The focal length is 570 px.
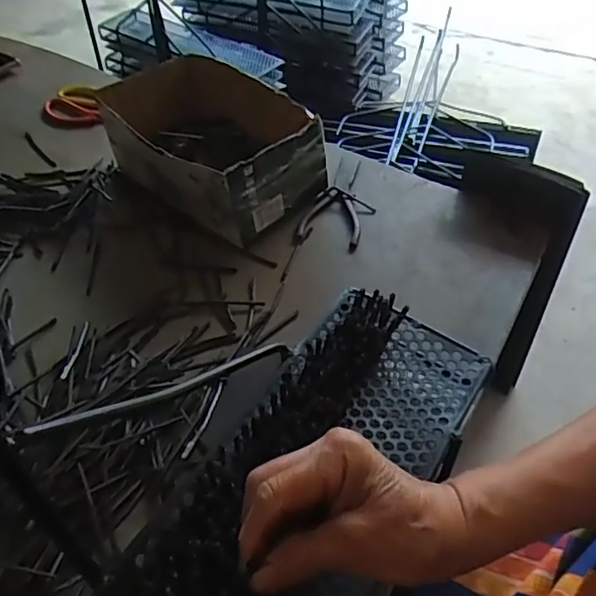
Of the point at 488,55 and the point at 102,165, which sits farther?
the point at 488,55

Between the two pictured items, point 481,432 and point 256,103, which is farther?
point 481,432

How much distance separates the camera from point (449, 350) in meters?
0.493

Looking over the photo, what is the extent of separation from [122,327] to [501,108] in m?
2.031

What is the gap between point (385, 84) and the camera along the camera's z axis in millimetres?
2186

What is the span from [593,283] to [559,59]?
4.935 feet

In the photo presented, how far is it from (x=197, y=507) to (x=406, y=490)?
14.4 centimetres

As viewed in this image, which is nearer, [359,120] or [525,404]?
[525,404]

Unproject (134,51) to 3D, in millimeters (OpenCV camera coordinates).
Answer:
(-528, -797, 1830)

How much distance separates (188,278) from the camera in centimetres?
66.8

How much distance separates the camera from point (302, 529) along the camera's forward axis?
0.279 meters

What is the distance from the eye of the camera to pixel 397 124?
1.730m

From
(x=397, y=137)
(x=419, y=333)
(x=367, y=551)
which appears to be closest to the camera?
(x=367, y=551)

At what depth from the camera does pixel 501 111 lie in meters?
2.223

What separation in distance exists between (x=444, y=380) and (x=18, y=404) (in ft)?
1.325

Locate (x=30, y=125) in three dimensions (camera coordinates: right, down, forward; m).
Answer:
(-0.431, -0.277, 0.911)

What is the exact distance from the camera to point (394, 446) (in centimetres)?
42.5

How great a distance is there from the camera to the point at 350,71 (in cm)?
187.0

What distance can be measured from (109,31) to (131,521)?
5.864 feet

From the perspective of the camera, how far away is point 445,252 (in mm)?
703

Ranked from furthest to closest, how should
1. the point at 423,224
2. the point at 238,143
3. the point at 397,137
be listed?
the point at 397,137, the point at 238,143, the point at 423,224

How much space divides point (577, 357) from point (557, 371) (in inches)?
2.81

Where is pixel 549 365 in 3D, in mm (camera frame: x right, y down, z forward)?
(561, 152, 1261)
